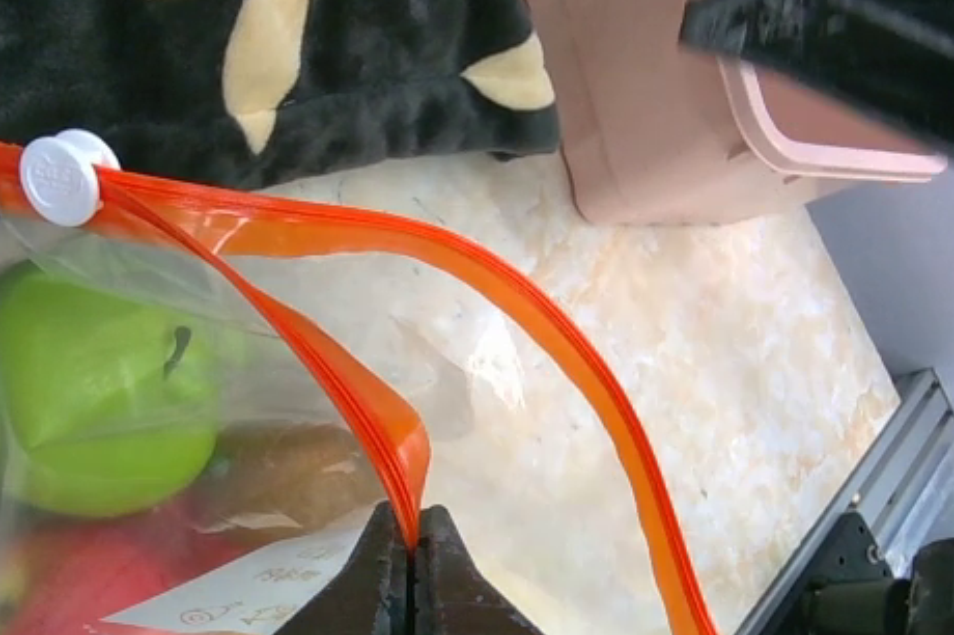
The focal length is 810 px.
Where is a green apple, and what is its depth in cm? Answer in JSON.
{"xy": [79, 391], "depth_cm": 21.6}
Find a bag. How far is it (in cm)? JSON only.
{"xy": [131, 443], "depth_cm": 22.3}
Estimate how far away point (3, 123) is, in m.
0.234
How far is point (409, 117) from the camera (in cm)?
37.7
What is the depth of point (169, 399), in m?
0.229
